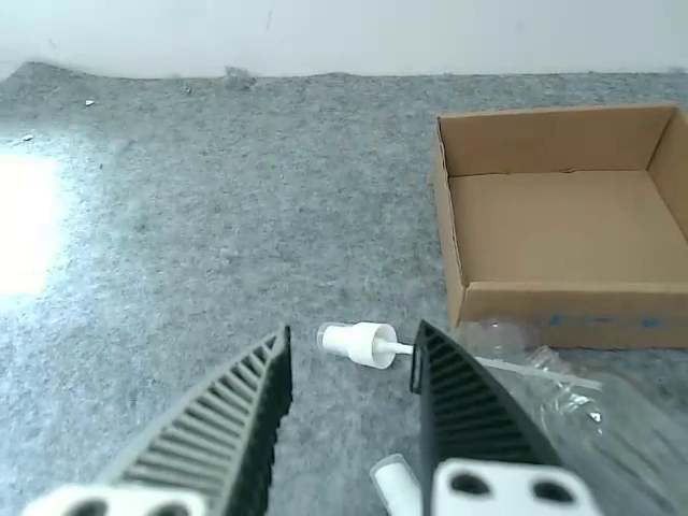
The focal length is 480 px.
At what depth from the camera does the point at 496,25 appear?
48.6cm

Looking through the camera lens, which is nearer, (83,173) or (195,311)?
(195,311)

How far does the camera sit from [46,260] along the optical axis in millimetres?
370

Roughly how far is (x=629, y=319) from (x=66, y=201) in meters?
0.43

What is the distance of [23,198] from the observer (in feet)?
1.42

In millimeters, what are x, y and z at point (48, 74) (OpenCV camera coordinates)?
(-346, -220, 572)

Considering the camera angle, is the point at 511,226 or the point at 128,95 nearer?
the point at 511,226

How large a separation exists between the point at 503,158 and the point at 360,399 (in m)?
0.22

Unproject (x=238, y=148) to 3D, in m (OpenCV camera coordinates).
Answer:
(-0.098, -0.105, 0.453)

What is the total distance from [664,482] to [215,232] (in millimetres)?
319

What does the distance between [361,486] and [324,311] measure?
0.362ft

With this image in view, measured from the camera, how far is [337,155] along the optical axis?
0.43 metres

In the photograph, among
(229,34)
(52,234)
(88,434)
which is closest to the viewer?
(88,434)

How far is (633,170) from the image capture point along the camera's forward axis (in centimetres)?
36.7

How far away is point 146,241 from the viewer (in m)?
0.38

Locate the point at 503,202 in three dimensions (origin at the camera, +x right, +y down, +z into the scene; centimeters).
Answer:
(11.9, -4.4, 35.9)

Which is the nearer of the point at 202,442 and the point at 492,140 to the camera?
the point at 202,442

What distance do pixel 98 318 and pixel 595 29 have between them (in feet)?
1.68

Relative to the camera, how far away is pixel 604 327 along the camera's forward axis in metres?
0.26

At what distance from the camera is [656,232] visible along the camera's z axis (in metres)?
0.33

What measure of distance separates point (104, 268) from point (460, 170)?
28.1 centimetres

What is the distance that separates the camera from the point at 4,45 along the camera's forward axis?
0.61m

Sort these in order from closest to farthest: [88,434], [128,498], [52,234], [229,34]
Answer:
[128,498] < [88,434] < [52,234] < [229,34]
